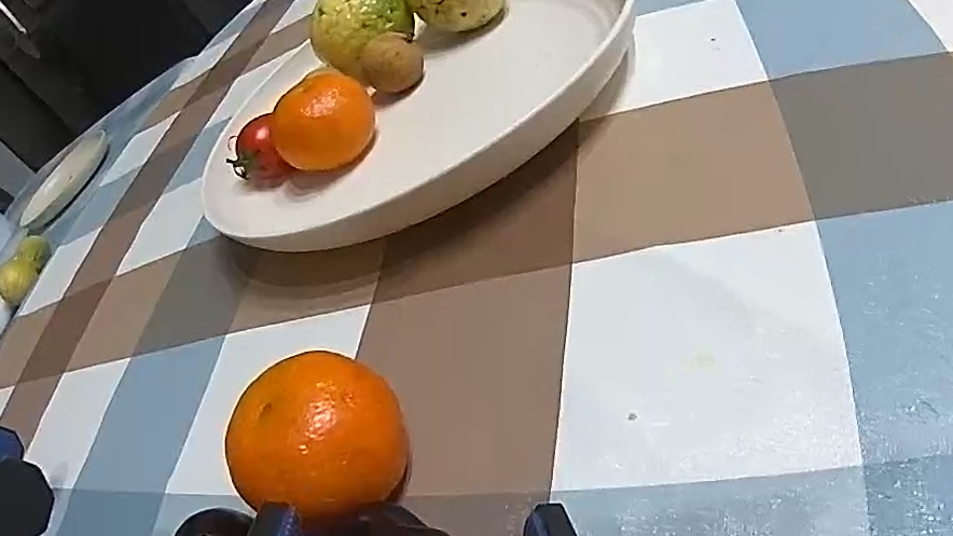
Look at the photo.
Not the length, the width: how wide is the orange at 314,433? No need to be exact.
4 cm
